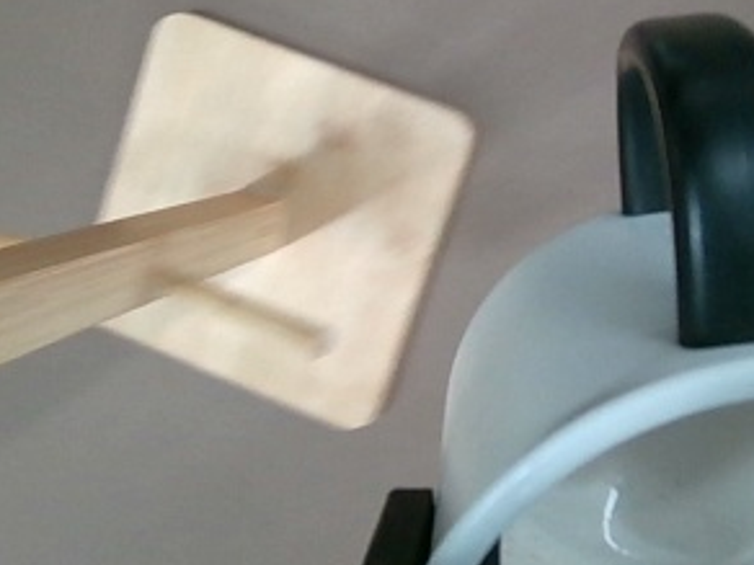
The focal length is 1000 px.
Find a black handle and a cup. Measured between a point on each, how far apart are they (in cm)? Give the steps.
Black handle: at (708, 122), depth ≈ 11.7 cm
Cup: at (732, 450), depth ≈ 19.4 cm
Difference across the image ≈ 6.1 cm
Depth difference = 19.4 − 11.7 = 7.7 cm
Straight-line distance = √(difference across the image² + depth difference²) = √(6.1² + 7.7²) = 9.8 cm
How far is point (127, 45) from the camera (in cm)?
48.6
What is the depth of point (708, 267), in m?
0.117
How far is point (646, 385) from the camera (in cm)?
11.4
